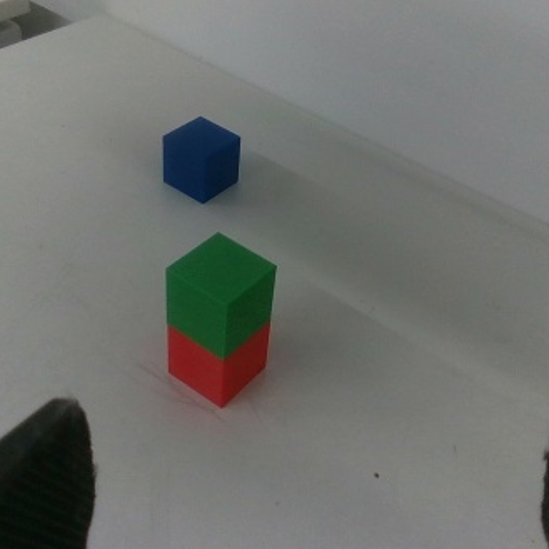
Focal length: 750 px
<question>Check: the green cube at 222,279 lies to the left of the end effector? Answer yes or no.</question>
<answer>yes</answer>
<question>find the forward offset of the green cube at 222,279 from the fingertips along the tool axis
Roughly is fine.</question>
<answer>around 34cm</answer>
